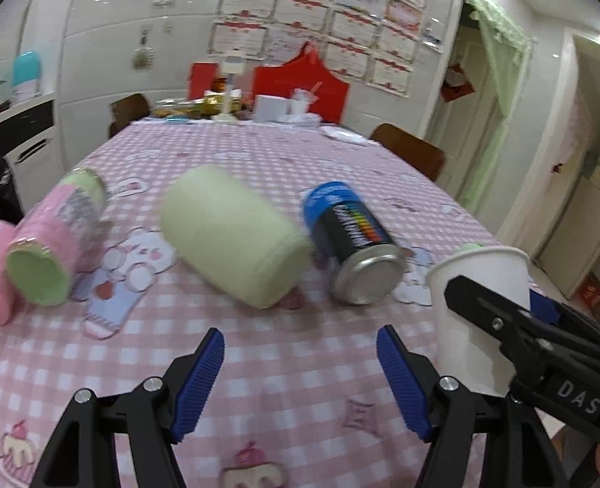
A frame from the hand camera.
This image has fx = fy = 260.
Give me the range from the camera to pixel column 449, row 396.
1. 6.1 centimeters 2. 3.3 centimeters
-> 1. 6.1 centimeters
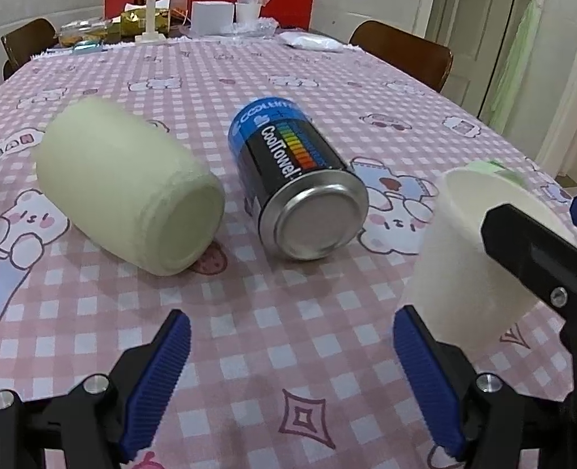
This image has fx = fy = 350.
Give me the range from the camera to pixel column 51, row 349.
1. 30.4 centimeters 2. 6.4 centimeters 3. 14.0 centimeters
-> 3. 14.0 centimeters
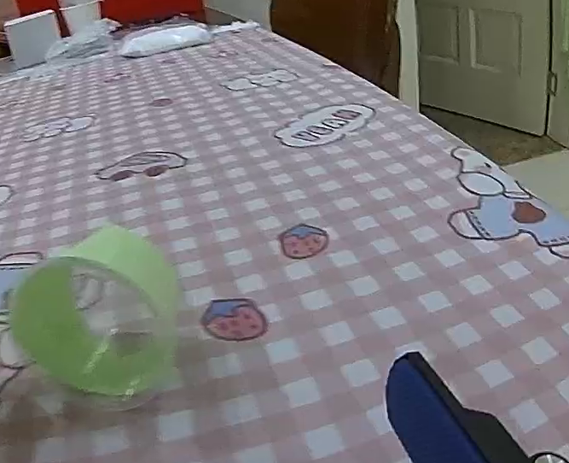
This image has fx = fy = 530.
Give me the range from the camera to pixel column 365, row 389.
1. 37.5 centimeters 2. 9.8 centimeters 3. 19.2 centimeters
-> 3. 19.2 centimeters
